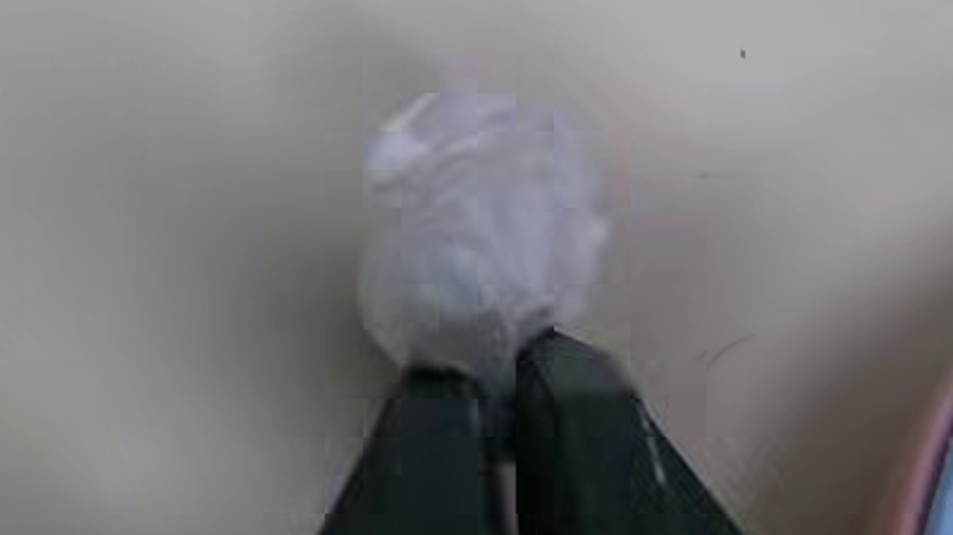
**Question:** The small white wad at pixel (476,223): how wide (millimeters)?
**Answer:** ~25 millimeters

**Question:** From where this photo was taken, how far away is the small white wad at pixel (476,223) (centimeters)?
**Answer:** ~8.9 centimeters

